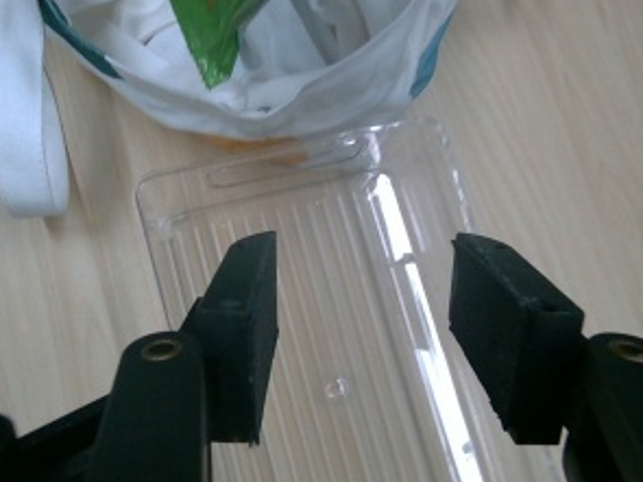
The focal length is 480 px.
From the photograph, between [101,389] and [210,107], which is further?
[101,389]

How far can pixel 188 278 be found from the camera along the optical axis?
11.25 inches

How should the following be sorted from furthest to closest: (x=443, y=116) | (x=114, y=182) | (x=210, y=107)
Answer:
(x=443, y=116)
(x=114, y=182)
(x=210, y=107)

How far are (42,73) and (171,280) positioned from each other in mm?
127

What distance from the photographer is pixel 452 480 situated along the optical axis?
29.0 cm

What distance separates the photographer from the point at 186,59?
0.964 feet

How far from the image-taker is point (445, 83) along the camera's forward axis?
34.0 centimetres

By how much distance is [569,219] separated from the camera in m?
0.338

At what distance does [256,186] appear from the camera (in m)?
0.303

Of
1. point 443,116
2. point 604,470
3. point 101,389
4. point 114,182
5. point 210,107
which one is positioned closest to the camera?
point 604,470

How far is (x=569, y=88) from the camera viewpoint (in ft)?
1.175

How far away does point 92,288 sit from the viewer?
0.275 metres

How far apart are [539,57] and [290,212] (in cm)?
22.9

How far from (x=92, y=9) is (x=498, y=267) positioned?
0.285m

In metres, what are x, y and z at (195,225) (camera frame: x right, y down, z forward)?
(-0.078, -0.009, 0.292)

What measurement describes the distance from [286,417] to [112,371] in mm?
103

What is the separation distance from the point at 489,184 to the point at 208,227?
194 mm

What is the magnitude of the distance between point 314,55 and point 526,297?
0.906 feet

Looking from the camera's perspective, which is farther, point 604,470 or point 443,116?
point 443,116

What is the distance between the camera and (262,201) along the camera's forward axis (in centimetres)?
30.2

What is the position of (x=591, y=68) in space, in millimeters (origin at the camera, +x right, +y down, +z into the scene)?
(210, -134, 365)

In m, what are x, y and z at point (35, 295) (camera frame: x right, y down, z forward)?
(-0.163, 0.031, 0.270)

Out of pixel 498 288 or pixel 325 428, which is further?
pixel 325 428
